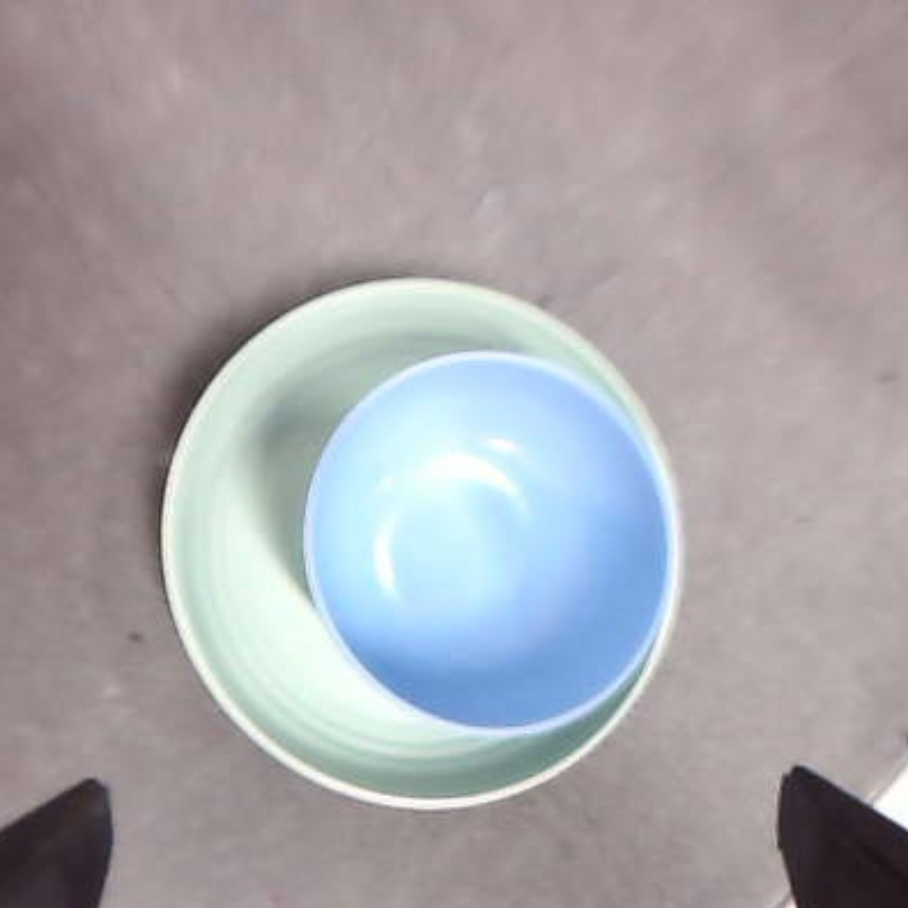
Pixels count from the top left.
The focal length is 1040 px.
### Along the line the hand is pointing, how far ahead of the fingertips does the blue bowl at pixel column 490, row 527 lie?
approx. 29.0 cm

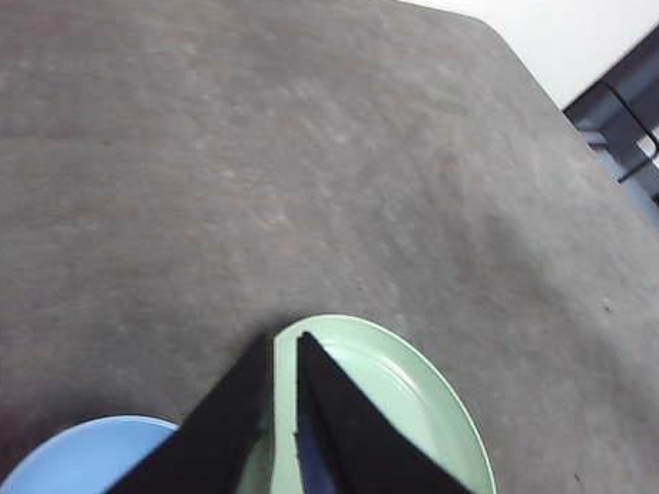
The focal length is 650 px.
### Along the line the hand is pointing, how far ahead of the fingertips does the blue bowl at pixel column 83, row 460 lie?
approx. 15.4 cm

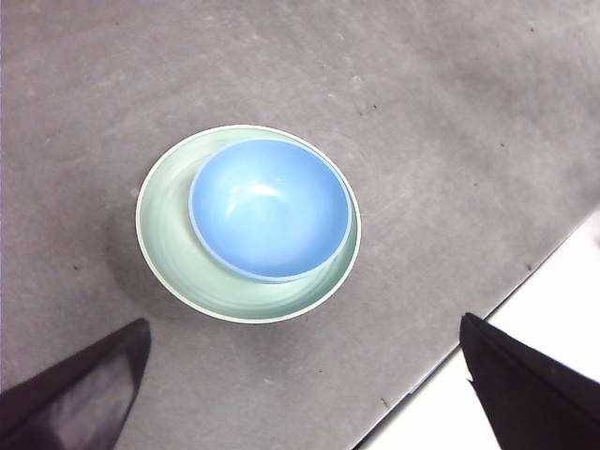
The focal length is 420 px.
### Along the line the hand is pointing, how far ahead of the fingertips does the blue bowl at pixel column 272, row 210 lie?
approx. 28.1 cm

